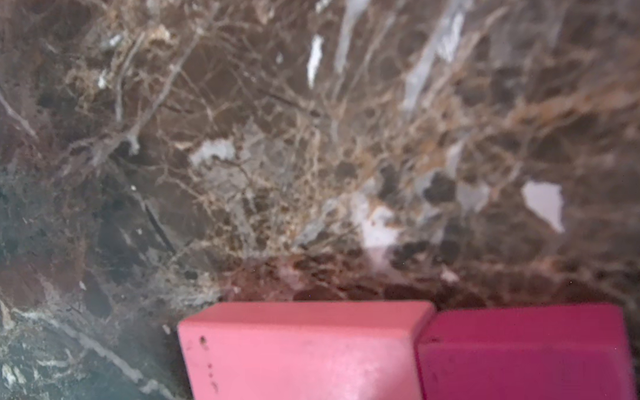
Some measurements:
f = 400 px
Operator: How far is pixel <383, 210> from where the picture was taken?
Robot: 7.9 centimetres
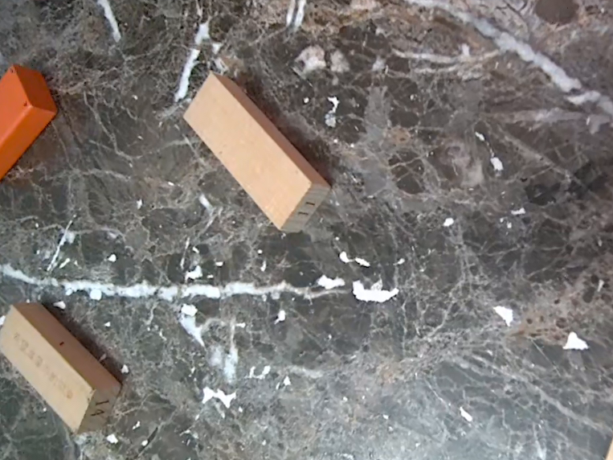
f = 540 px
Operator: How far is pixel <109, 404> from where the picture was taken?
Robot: 31.1 centimetres
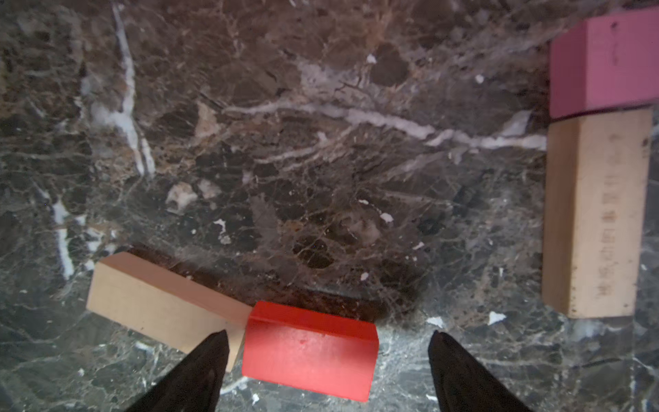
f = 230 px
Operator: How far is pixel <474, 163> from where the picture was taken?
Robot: 10.3 centimetres
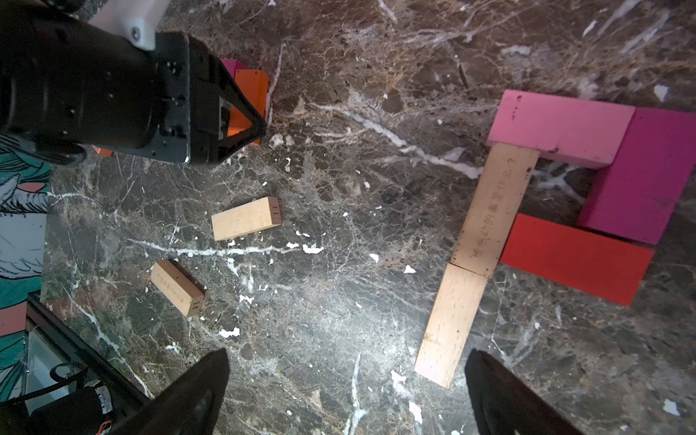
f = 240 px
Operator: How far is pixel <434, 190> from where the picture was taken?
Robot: 17.6 centimetres
